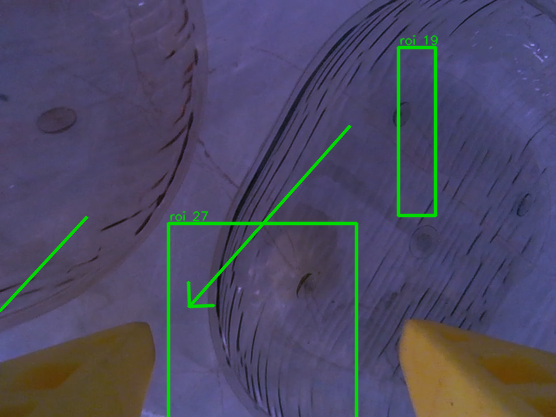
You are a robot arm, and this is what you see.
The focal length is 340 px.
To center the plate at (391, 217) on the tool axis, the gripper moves 4.0 cm right and 1.9 cm up.
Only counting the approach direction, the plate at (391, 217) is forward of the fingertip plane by 3.6 cm.
